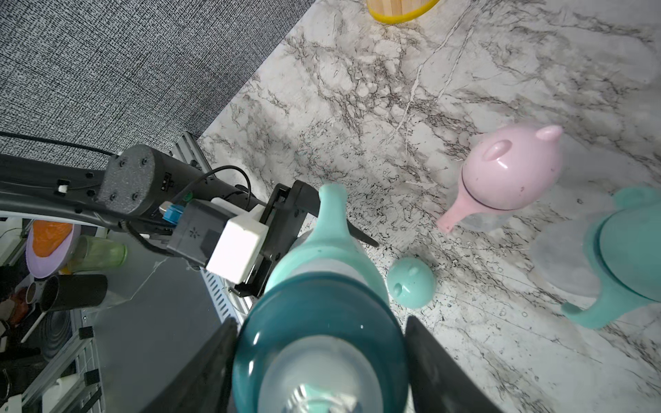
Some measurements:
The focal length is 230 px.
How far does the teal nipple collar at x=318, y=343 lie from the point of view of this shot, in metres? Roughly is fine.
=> Roughly 0.07 metres.
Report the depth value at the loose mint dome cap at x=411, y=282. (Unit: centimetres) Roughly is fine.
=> Roughly 31 centimetres.
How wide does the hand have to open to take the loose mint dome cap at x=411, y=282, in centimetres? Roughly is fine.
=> Roughly 7 centimetres.
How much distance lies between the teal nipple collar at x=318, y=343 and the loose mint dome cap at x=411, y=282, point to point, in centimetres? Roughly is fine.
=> Roughly 27 centimetres.
